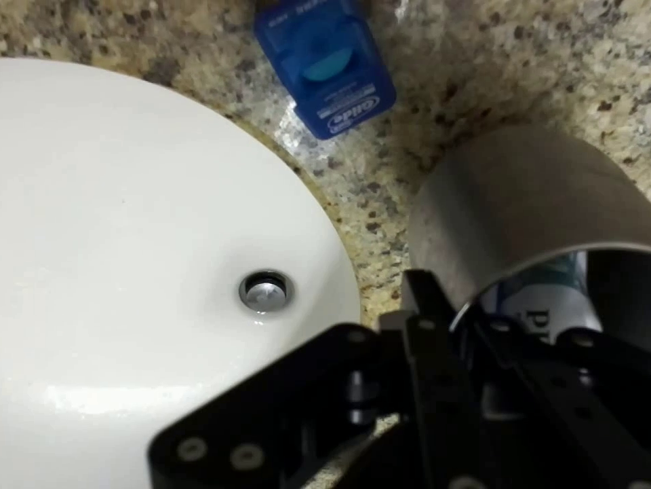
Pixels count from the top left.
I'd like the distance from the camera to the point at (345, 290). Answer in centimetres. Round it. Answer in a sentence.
That's 29 cm.
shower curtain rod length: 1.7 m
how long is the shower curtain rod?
The shower curtain rod is 1.7 m long.
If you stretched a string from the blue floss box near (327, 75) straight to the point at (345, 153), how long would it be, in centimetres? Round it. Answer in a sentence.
They're about 5 cm apart.
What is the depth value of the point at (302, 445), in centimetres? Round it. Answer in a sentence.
I'd say 10 cm.
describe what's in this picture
A black gripper is holding the rim of a gray metal cup on a speckled stone counter, next to a white sink and a blue Glide floss box.
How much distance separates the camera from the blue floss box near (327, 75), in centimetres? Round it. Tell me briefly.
20 cm, roughly.
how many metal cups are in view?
just one
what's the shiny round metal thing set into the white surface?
a sink drain
